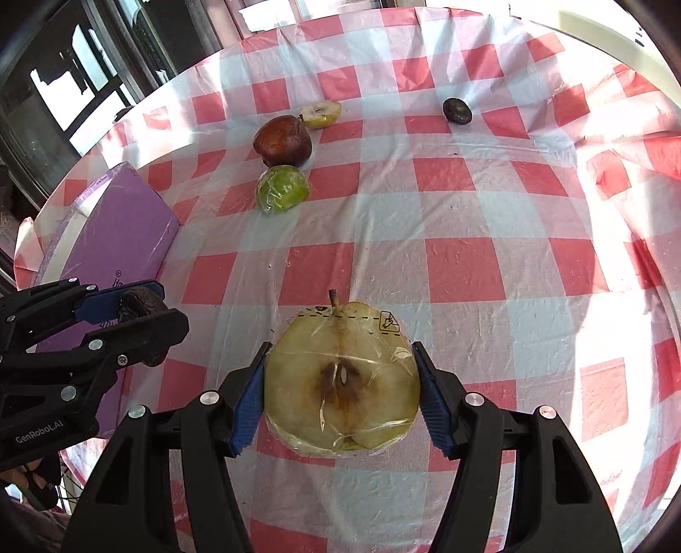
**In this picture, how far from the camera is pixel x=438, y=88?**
28.8 cm.

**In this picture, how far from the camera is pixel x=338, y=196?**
24.5 cm.

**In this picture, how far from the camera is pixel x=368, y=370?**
9.5 cm.

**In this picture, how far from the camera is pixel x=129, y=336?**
8.3 cm.

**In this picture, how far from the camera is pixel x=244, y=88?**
30.4 cm.

